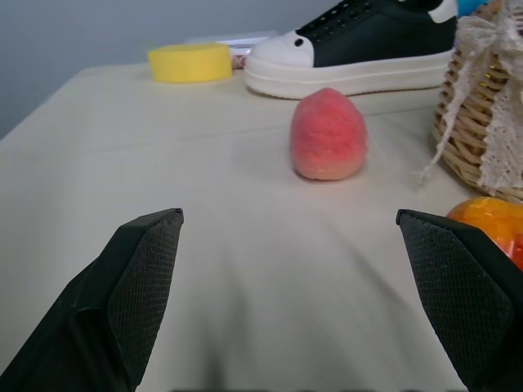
(1) Which should a helper touch first if told to work through the objects from left to right in this photo, the mango or the peach?
Solution: the peach
(2) Does moving the mango a short way to the right in the image take it farther from the peach?
Solution: yes
(3) If the photo is revealed on screen with a downward wipe, which of the mango or the peach shows up first?
Solution: the peach
(4) Suppose one were moved onto the camera's line of sight to the other, both keeping their distances. Which of the peach or the mango would do the blocking?
Solution: the mango
(5) If the arm drove the camera straight at either of the peach or the mango at the same speed, which would leave more time to stop before impact?
Solution: the peach
